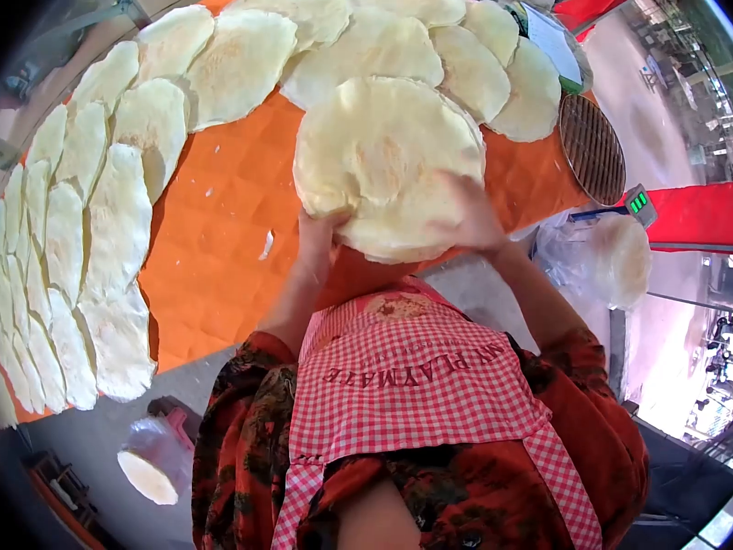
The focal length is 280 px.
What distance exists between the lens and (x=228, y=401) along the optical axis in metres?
0.282

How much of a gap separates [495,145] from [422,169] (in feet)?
0.776

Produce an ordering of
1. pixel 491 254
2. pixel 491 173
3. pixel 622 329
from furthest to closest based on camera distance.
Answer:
pixel 622 329
pixel 491 173
pixel 491 254

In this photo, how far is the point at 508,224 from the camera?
0.609 metres

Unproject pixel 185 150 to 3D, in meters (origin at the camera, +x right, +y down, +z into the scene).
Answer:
(-0.392, -0.264, 0.467)

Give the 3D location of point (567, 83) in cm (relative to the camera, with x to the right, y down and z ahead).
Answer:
(61.7, -60.8, 55.3)

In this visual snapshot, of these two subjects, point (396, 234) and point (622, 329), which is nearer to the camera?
point (396, 234)

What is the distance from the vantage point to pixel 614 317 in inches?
64.74

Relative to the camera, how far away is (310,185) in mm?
458

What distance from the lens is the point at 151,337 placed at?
0.478 m

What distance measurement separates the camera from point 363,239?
1.558 feet

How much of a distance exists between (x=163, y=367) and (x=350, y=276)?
49.4 cm

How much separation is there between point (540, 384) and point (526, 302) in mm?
199

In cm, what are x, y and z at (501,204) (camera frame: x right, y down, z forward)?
(31.8, -16.8, 59.8)

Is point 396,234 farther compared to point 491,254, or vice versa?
point 396,234

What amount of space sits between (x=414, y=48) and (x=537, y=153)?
42.3cm

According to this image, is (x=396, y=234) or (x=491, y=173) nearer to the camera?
(x=396, y=234)

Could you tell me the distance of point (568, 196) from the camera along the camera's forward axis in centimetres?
63.0

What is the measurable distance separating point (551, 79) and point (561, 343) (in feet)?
2.653

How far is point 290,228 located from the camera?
1.706 ft

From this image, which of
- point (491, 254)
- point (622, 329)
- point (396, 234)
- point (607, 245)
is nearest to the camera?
point (491, 254)

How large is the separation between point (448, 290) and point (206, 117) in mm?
1284

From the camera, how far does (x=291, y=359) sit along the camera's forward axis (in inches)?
14.74
